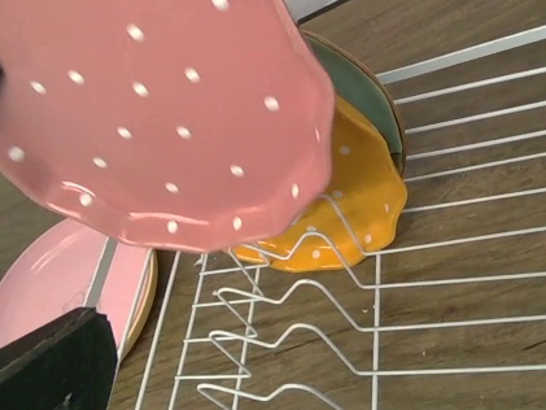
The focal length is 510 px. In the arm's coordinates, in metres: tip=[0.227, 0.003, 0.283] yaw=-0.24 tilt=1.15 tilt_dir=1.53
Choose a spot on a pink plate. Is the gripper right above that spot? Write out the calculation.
Pink plate: pixel (157, 110)
Where the gripper would land: below the image
Gap right in the image ≈ -0.122 m
Gap up in the image ≈ 0.142 m
Image right, in the arm's axes = (cos(yaw), sin(yaw)) = (cos(-0.24), sin(-0.24)) = (0.971, -0.238)
Image up, in the arm's axes = (-sin(yaw), cos(yaw)) = (0.238, 0.971)
Move = gap right * image right + gap up * image up = -0.122 * (0.971, -0.238) + 0.142 * (0.238, 0.971) = (-0.085, 0.167) m
Target = tip + move = (0.227, 0.003) + (-0.085, 0.167) = (0.142, 0.170) m
Distance to move = sqrt((-0.085)^2 + 0.167^2) = 0.187 m
Lined up (within 0.02 m)? 0.187 >= 0.02, so no
